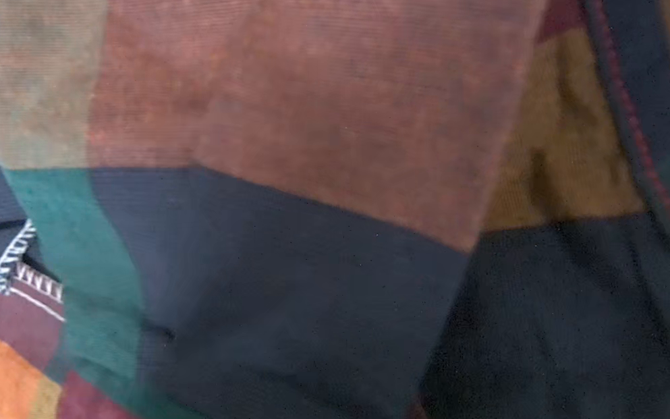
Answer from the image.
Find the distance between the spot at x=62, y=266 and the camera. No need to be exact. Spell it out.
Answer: Four inches.
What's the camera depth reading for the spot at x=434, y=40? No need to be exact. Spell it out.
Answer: Three inches.
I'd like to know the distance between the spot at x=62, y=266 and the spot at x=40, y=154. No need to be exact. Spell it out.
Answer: One inch.
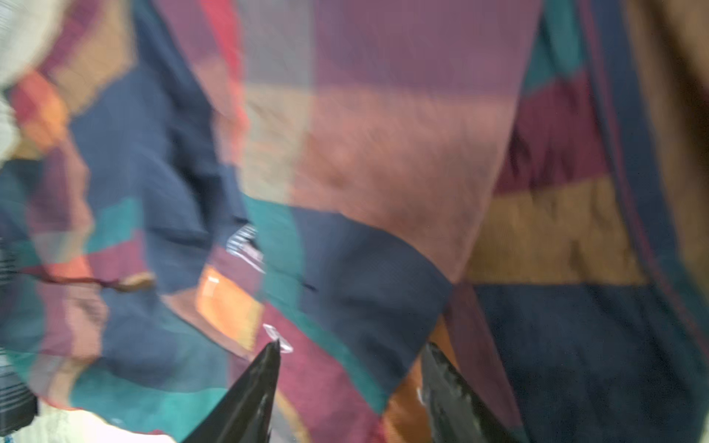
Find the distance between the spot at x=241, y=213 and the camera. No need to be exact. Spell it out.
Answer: Six inches.
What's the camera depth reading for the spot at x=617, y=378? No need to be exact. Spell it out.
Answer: Three inches.
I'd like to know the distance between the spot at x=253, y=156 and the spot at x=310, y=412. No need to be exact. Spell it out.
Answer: Five inches.
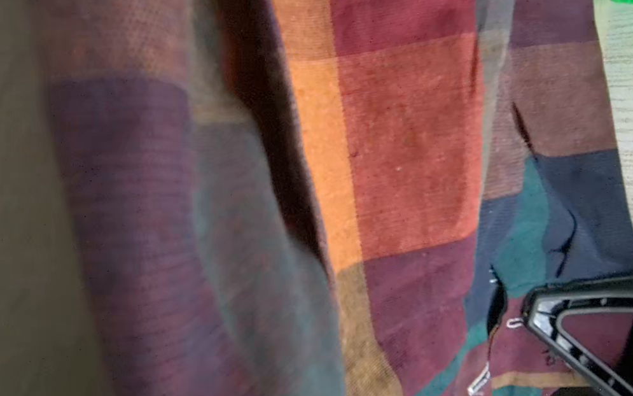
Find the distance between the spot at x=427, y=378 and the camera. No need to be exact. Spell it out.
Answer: Six inches.
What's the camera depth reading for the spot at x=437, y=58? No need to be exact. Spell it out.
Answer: Five inches.
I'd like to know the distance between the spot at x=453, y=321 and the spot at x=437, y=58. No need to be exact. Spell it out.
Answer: Three inches.
